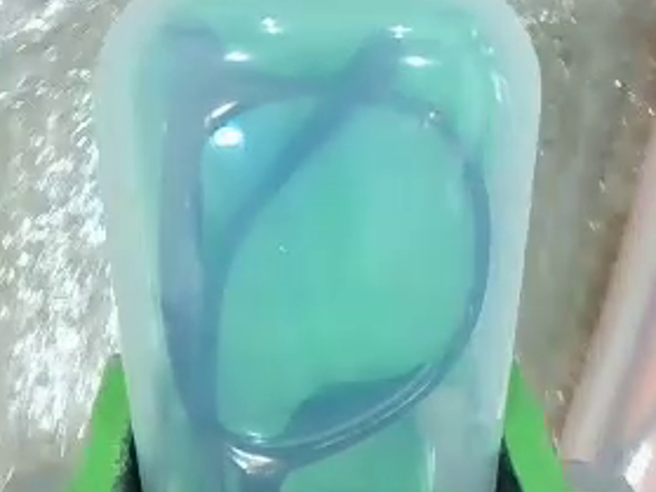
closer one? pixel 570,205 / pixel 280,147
Looking at pixel 570,205 and pixel 280,147, what sits nearer the lens is pixel 280,147.
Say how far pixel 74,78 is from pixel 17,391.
Measured in 3D, the distance from pixel 74,78 to pixel 17,391 is 84 millimetres.
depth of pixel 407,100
Looking through the camera, pixel 407,100 is about 107 millimetres away.
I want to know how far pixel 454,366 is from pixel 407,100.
As the crow flies, pixel 454,366 to pixel 407,100 is 38 millimetres.
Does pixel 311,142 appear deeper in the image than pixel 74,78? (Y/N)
N
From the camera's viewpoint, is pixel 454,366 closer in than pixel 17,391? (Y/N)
Y
